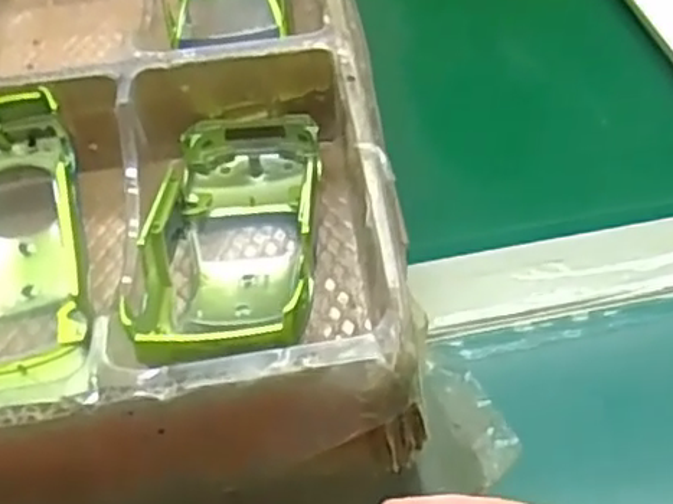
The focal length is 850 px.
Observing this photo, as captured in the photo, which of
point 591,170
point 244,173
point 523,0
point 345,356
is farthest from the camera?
point 523,0

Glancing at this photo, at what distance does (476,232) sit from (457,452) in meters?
0.17

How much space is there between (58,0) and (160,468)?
0.30 metres

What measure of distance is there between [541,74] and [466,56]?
0.145 feet

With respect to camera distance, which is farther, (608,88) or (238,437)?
(608,88)

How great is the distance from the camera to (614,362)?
1.087ft

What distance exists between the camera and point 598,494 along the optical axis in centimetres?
29.9

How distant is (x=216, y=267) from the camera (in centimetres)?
30.2

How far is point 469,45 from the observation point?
19.10 inches

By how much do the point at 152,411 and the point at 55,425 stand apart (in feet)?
0.08

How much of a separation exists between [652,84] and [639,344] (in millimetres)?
172

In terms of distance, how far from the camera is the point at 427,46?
0.49 metres

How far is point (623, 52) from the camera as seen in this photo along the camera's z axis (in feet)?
1.50

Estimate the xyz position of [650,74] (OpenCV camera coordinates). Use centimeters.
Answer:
(16.8, -9.5, 44.6)

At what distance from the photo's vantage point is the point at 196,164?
1.096 feet

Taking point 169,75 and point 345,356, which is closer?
point 345,356

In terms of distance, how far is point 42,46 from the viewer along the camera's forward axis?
1.380ft

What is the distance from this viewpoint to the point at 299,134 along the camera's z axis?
0.34 m

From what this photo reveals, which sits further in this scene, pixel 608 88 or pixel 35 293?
pixel 608 88

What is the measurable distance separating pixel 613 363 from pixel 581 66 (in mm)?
198

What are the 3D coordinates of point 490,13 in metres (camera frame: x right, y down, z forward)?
(0.090, -0.138, 0.487)

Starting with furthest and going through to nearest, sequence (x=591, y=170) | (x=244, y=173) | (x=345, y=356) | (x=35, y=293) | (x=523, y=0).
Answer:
1. (x=523, y=0)
2. (x=591, y=170)
3. (x=244, y=173)
4. (x=35, y=293)
5. (x=345, y=356)

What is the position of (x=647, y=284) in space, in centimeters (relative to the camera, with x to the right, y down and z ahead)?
(13.2, 1.4, 35.2)
